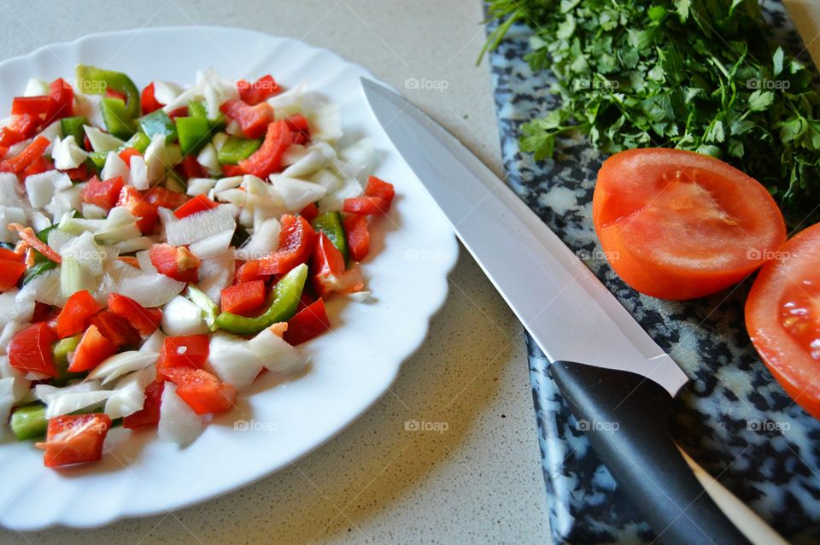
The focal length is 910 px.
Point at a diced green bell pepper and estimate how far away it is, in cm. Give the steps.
Pixel: (276, 308)
Opposite edges: (229, 332), (307, 278)
Span in pixels = sqrt((307 - 229)**2 + (332 - 278)**2) = 95 px
Actual span ~ 3.5 cm
Depth = focal length * actual span / span in pixels = 910 * 3.5 / 95 = 33.5 cm
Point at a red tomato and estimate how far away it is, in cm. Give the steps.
Pixel: (682, 222)
Opposite edges: (592, 203), (781, 243)
Span in pixels = sqrt((781 - 592)**2 + (243 - 203)**2) = 193 px
Actual span ~ 7.0 cm
Depth = focal length * actual span / span in pixels = 910 * 7.0 / 193 = 33.0 cm
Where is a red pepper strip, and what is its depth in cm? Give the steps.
Pixel: (35, 241)
Opposite edges: (10, 223), (61, 262)
Span in pixels = sqrt((61 - 10)**2 + (262 - 223)**2) = 64 px
Actual span ~ 2.4 cm
Depth = focal length * actual span / span in pixels = 910 * 2.4 / 64 = 34.1 cm
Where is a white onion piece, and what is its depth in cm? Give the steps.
Pixel: (177, 419)
Opposite edges: (165, 383), (186, 443)
Span in pixels = sqrt((186 - 165)**2 + (443 - 383)**2) = 64 px
Actual span ~ 2.2 cm
Depth = focal length * actual span / span in pixels = 910 * 2.2 / 64 = 31.3 cm
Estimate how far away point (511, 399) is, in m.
0.335
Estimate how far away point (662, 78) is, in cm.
38.0
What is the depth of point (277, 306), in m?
0.334
